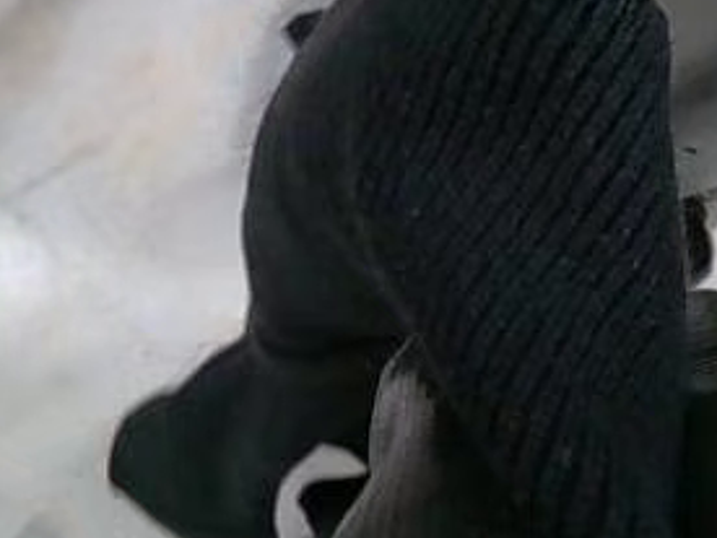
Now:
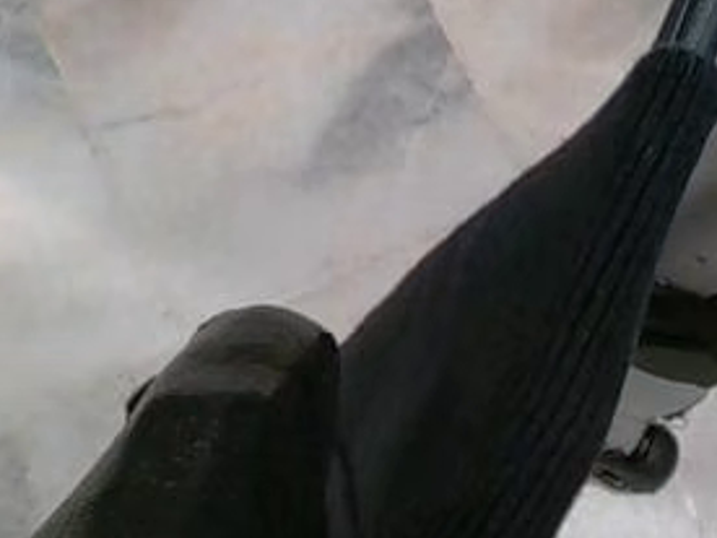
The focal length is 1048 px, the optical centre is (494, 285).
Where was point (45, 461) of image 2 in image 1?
[80, 533]
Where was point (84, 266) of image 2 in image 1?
[51, 335]
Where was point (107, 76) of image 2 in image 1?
[7, 138]
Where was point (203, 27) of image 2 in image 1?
[85, 55]
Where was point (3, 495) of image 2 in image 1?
out of view
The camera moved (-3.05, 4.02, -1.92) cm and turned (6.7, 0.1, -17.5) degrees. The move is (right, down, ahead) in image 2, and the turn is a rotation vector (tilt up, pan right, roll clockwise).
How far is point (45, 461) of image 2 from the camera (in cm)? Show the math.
In image 1: (80, 533)
Lens distortion: small
Corrected for the turn = (80, 533) rotated by (-6.7, -0.1, 17.5) degrees = (-10, 522)
Disparity in y = 522 − 461 = 61 px
Pixels from centre = 522 − 285 = 237 px
Depth = (focal length × move down − pixels from centre × move ahead) / disparity = (1048 × 4.02 − 237 × (-1.92)) / 61 = (4212.96 − (-455.04)) / 61 = 4668 / 61 = 76.5 cm
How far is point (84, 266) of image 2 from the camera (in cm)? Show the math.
In image 1: (51, 335)
Lens distortion: small
Corrected for the turn = (51, 335) rotated by (-6.7, -0.1, 17.5) degrees = (34, 320)
Disparity in y = 320 − 266 = 54 px
Pixels from centre = 320 − 285 = 35 px
Depth = (focal length × move down − pixels from centre × move ahead) / disparity = (1048 × 4.02 − 35 × (-1.92)) / 54 = (4212.96 − (-67.2)) / 54 = 4280.16 / 54 = 79.3 cm
